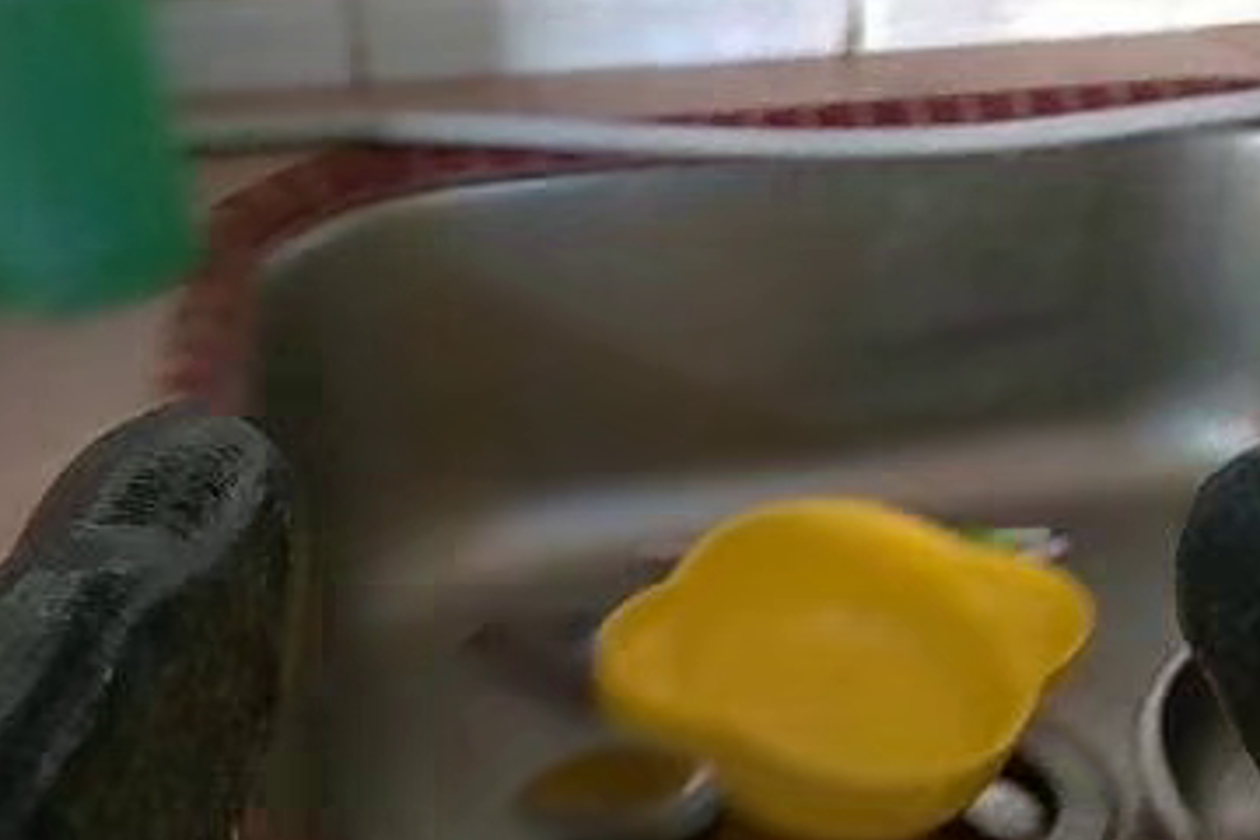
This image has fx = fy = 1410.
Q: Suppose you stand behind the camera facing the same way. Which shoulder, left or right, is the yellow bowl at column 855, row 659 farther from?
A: Left
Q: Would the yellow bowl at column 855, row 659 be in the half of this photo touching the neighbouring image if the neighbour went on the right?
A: Yes
